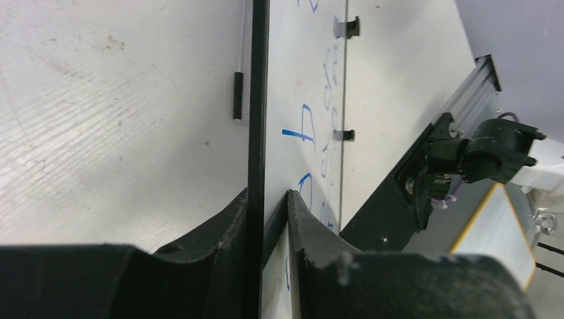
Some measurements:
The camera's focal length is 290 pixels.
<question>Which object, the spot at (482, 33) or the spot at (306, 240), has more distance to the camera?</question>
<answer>the spot at (482, 33)</answer>
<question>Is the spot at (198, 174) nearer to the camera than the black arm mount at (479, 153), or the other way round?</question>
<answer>the spot at (198, 174)</answer>
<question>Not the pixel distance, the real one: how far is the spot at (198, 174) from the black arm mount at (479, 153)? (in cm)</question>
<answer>approx. 39.4 cm</answer>
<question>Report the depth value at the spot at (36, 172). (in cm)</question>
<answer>approx. 24.1 cm</answer>
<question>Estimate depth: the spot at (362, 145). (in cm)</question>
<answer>approx. 44.1 cm</answer>
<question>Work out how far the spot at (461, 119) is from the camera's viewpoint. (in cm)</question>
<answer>approx. 58.8 cm</answer>
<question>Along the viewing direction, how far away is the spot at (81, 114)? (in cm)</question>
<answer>approx. 25.6 cm</answer>
